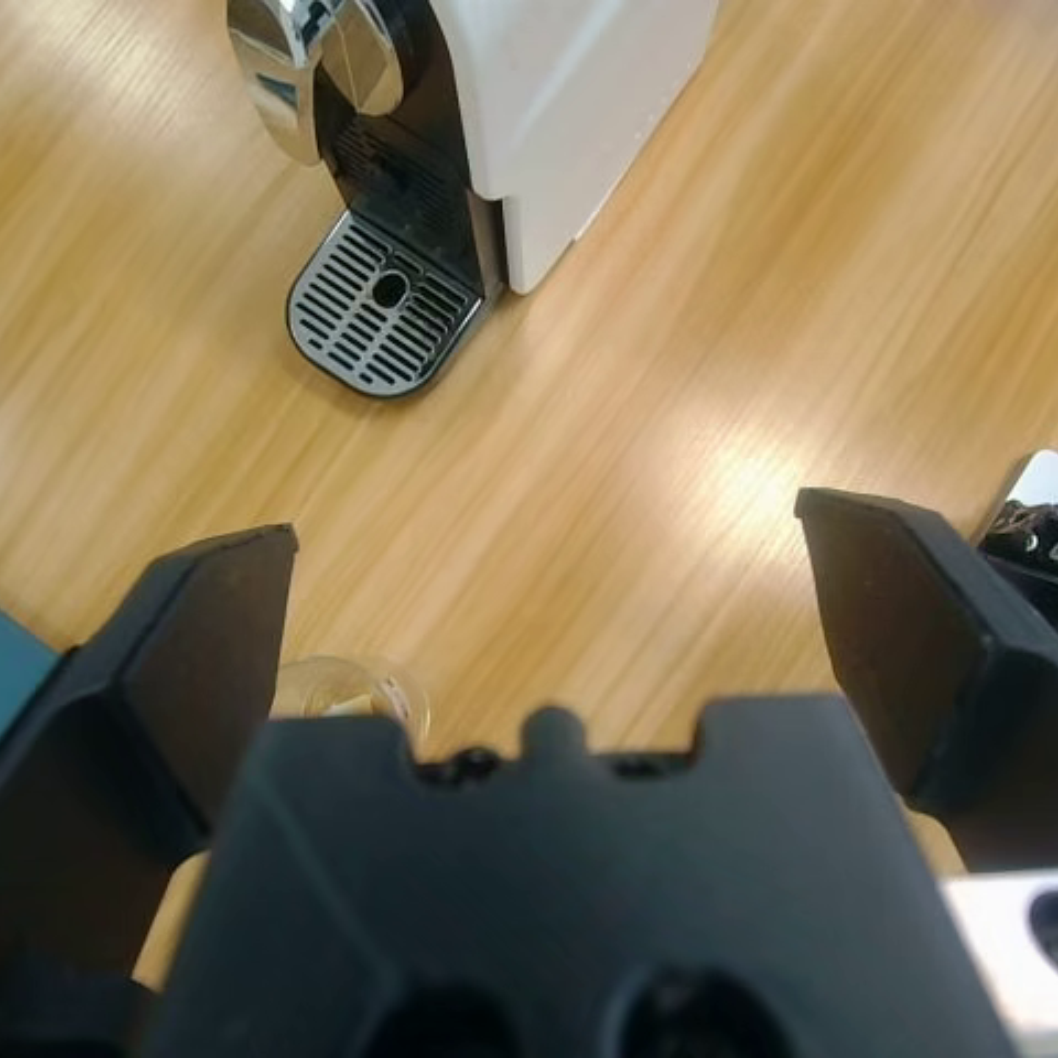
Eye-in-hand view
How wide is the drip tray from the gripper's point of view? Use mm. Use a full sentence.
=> From the image, the width of the drip tray is estimated at 83 mm.
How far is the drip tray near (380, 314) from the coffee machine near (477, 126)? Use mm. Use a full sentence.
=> The direct distance between the drip tray near (380, 314) and the coffee machine near (477, 126) works out to 136 mm.
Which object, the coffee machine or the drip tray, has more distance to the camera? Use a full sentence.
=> Depth comparison of the coffee machine and the drip tray: the farther is the drip tray.
